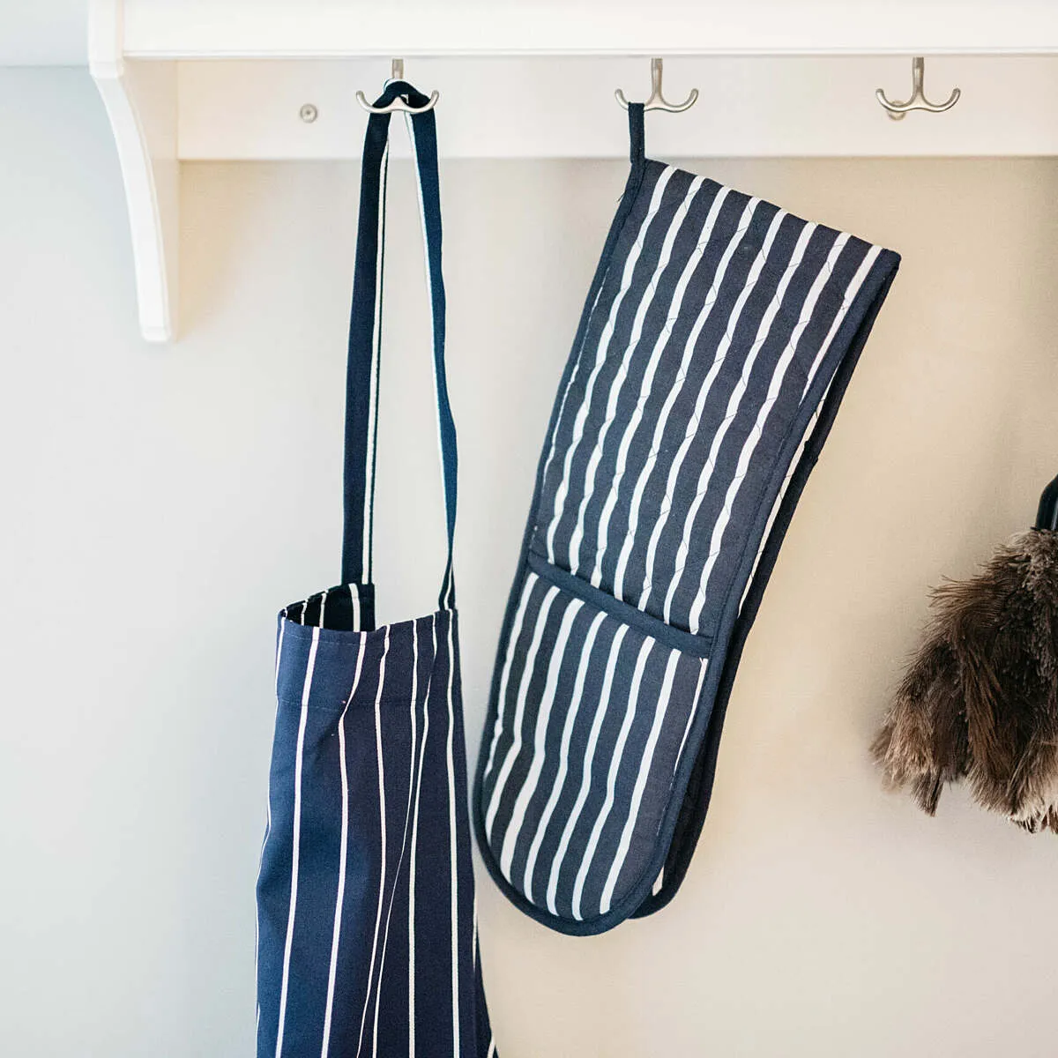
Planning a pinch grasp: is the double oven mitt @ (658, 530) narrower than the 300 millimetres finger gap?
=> Yes.
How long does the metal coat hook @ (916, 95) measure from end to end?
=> About 48 millimetres.
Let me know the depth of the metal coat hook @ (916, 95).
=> About 973 millimetres.
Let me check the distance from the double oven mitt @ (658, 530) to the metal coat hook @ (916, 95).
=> About 300 millimetres.
